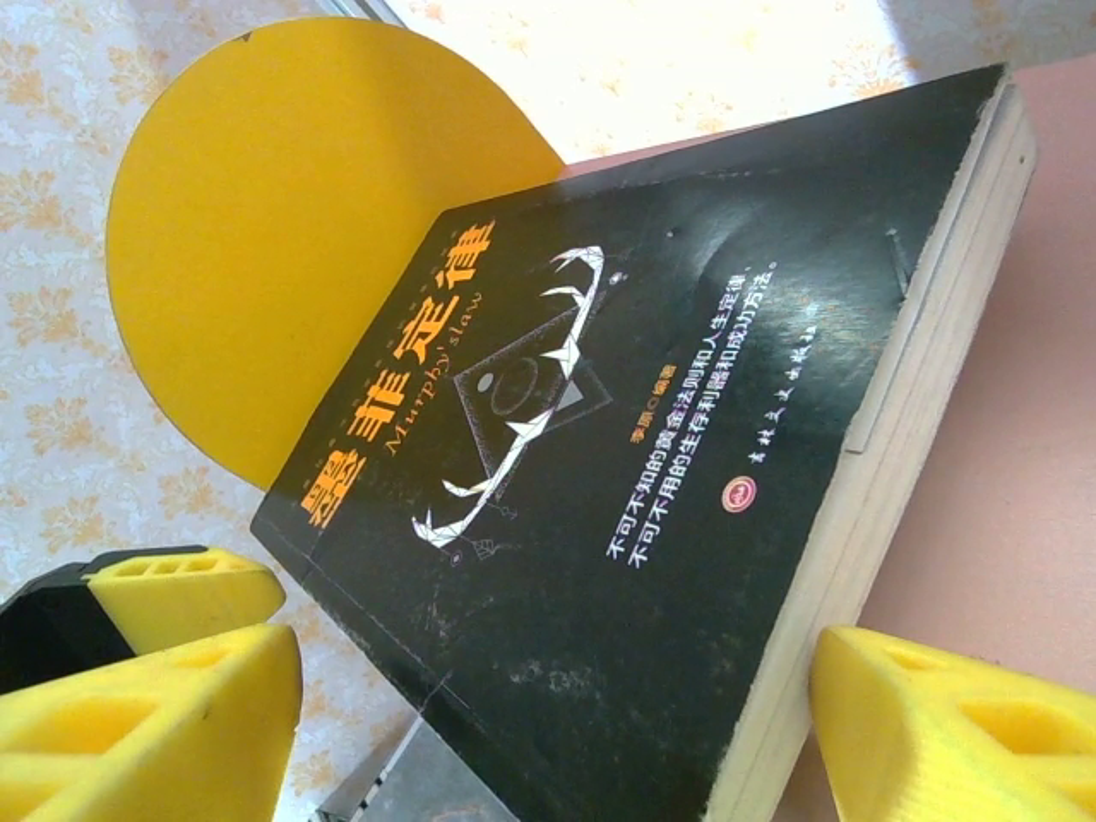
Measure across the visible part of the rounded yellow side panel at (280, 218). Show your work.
Actual size ≈ 17.6 cm
Edge pixels: (137, 373), (441, 46)
Apparent size = √((441 − 137)² + (373 − 46)²) = 446 px
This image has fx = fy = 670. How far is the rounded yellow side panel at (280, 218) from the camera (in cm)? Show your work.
Depth = focal length × actual size ÷ apparent size = 670 × 17.6 ÷ 446 = 26.4 cm
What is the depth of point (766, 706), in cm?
8.7
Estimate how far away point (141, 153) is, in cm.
22.6
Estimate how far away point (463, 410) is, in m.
0.182
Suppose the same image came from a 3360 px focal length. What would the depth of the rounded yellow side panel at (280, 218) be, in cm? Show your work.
Depth = focal length × actual size ÷ apparent size = 3360 × 17.6 ÷ 446 = 132.6 cm
